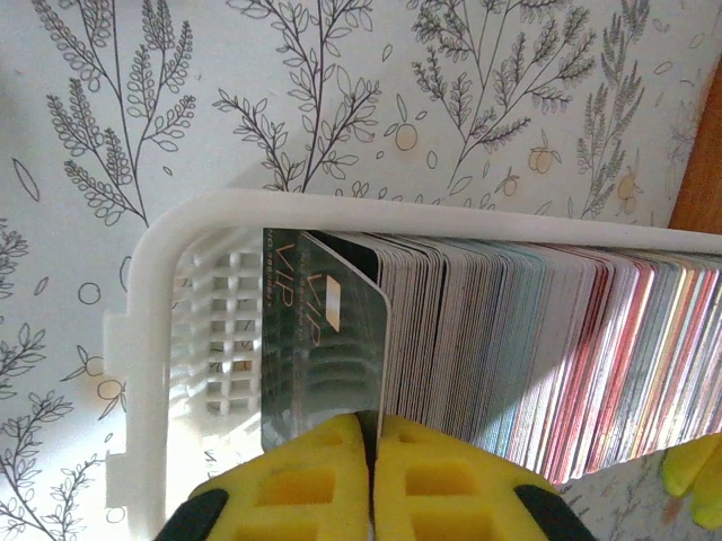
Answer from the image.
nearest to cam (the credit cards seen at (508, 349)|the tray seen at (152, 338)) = tray
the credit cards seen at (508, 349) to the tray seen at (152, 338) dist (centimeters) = 9.1
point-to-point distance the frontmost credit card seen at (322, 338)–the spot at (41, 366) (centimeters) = 8.3
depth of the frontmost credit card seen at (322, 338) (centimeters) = 10.9
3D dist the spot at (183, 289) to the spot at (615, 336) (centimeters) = 14.1
